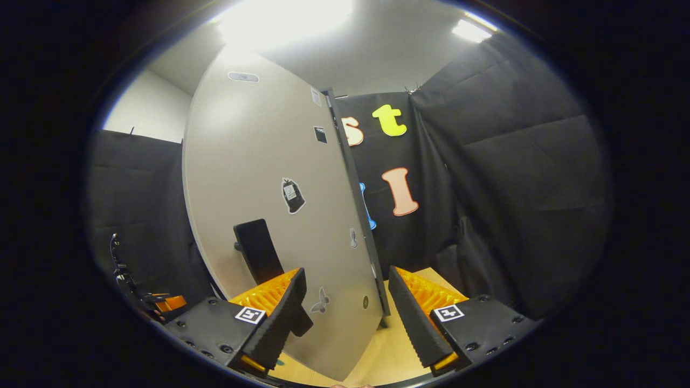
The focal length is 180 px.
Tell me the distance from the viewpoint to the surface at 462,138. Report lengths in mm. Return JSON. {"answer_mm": 697}
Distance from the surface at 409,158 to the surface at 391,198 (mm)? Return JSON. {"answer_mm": 311}
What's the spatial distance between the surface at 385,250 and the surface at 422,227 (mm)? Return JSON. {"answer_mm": 298}
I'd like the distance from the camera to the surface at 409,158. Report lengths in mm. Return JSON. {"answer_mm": 1003}
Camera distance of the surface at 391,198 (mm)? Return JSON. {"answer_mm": 973}
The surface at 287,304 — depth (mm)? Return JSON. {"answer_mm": 86}
